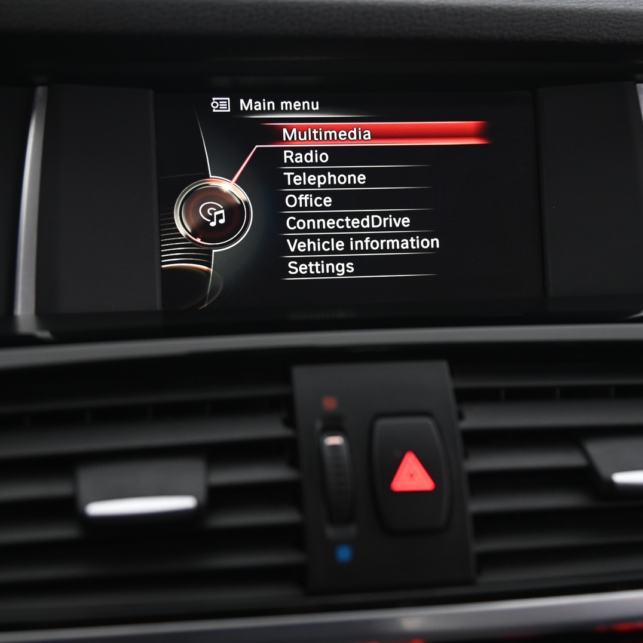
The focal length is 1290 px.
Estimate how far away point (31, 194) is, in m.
0.457
